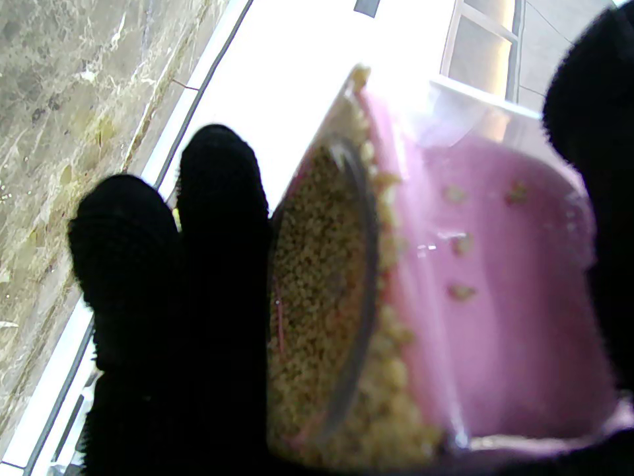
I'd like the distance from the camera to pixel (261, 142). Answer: About 514 mm.
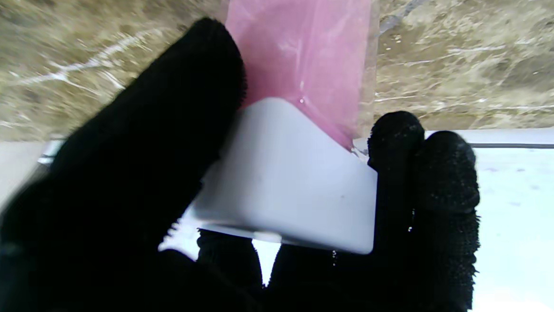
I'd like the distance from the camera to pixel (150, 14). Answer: About 241 mm.
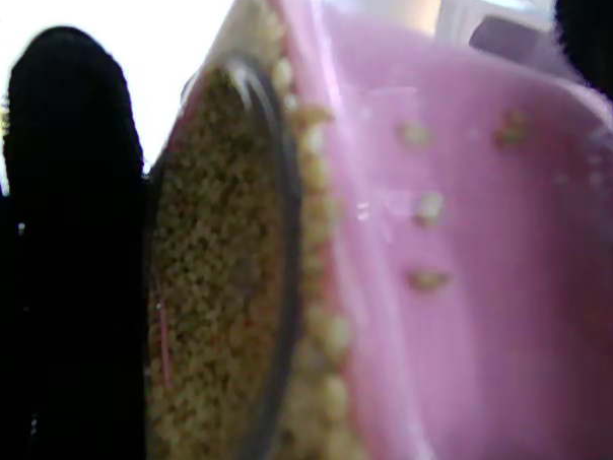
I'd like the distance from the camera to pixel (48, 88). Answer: About 82 mm.
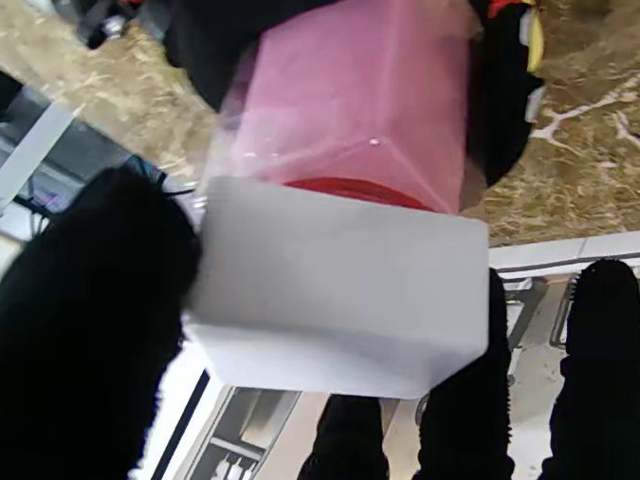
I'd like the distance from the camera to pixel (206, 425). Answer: About 1074 mm.
